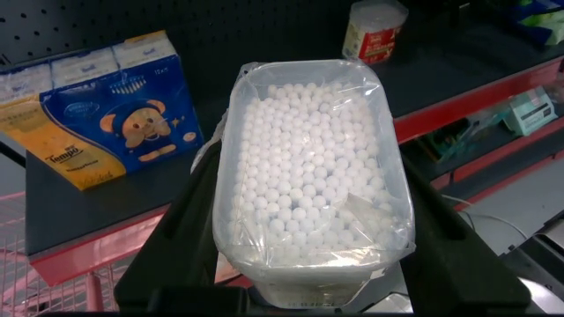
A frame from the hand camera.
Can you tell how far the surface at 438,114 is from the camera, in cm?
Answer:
47.0 cm.
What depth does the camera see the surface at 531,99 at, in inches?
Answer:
35.7 in.
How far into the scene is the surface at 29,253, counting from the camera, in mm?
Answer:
297 mm.
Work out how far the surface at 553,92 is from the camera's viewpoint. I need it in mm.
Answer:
931 mm.
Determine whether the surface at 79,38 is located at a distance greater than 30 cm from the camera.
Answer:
Yes.
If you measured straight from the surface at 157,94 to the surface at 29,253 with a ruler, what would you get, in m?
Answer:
0.213 m.
